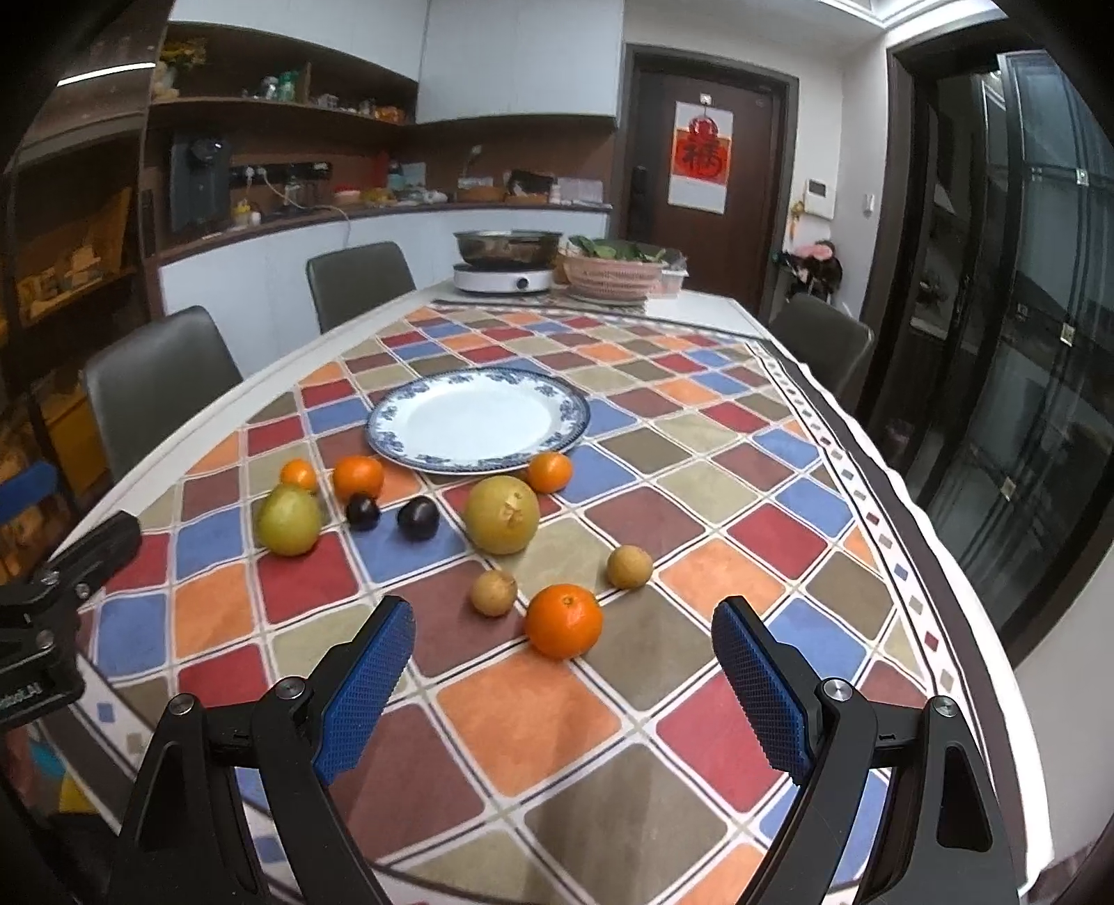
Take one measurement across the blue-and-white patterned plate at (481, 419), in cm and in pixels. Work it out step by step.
True size: about 21.6 cm
Opposite edges: (367, 433), (589, 410)
Apparent size = sqrt((589 - 367)^2 + (433 - 410)^2) = 223 px
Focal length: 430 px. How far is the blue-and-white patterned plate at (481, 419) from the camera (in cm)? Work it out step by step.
Distance = focal length * true size / apparent size = 430 * 21.6 / 223 = 41.7 cm
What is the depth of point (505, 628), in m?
0.230
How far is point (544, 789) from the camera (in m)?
0.155
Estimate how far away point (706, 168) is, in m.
1.893
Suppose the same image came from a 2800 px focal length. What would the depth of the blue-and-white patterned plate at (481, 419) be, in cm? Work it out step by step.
Distance = focal length * true size / apparent size = 2800 * 21.6 / 223 = 271.2 cm
